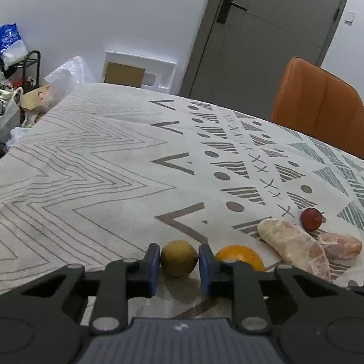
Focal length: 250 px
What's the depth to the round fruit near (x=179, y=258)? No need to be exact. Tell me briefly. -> 14 cm from the camera.
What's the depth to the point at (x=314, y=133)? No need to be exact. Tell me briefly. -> 77 cm from the camera.
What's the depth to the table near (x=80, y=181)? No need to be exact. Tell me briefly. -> 21 cm from the camera.
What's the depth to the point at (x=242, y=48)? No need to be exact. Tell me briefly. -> 142 cm from the camera.
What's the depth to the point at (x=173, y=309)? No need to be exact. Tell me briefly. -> 14 cm from the camera.
